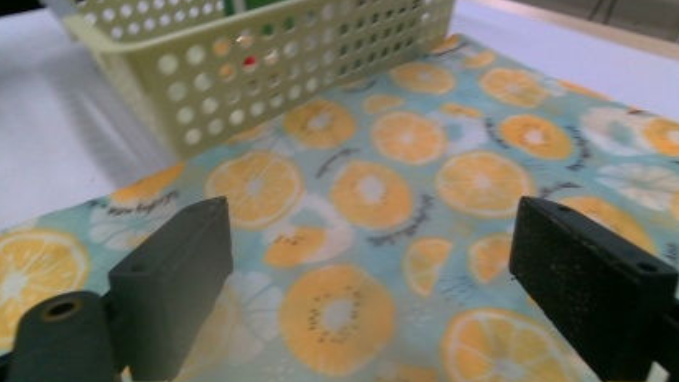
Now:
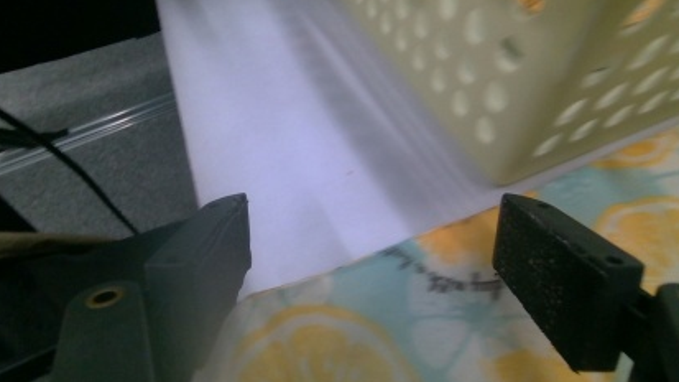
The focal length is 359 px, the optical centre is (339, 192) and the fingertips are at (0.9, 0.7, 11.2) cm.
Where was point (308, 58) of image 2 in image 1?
[77, 118]
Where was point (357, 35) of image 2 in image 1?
[117, 99]
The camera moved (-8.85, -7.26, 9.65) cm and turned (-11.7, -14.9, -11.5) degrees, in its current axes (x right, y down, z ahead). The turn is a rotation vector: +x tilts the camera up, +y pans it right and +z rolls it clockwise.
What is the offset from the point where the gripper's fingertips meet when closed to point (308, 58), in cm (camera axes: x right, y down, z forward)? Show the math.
Match in image 1: (77, 118)
Lens distortion: small
With the camera's turn undone = (77, 118) rotated by (11.7, 14.9, 11.5) degrees = (211, 13)
Parallax in x = 211 - 308 = -97 px
Pixels from centre = 211 - 339 = -128 px
Depth = (focal length * move right - pixels from centre * move ahead) / parallax = (359 * (-8.85) - (-128) * 9.65) / (-97) = (-3177.15 - (-1235.2)) / (-97) = -1941.95 / (-97) = 20.0 cm
Right of the camera = (x - centre x) * depth / focal length = (308 - 339) * 20.0 / 359 = -1.7 cm
Down from the camera = (y - centre y) * depth / focal length = (58 - 192) * 20.0 / 359 = -7.5 cm
Offset = (right, down, depth) - fingertips = (-1.7, -7.5, 20.0) - (0.9, 0.7, 11.2) = (-2.6, -8.2, 8.8) cm
Between the fingers? no
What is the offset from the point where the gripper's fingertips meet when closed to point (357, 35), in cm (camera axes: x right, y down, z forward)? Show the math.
Match in image 1: (117, 99)
Lens distortion: small
With the camera's turn undone = (117, 99) rotated by (11.7, 14.9, 11.5) degrees = (246, -3)
Parallax in x = 246 - 357 = -111 px
Pixels from centre = 246 - 339 = -93 px
Depth = (focal length * move right - pixels from centre * move ahead) / parallax = (359 * (-8.85) - (-93) * 9.65) / (-111) = (-3177.15 - (-897.45)) / (-111) = -2279.7 / (-111) = 20.5 cm
Right of the camera = (x - centre x) * depth / focal length = (357 - 339) * 20.5 / 359 = 1.0 cm
Down from the camera = (y - centre y) * depth / focal length = (35 - 192) * 20.5 / 359 = -9.0 cm
Offset = (right, down, depth) - fingertips = (1.0, -9.0, 20.5) - (0.9, 0.7, 11.2) = (0.1, -9.7, 9.3) cm
Between the fingers? no
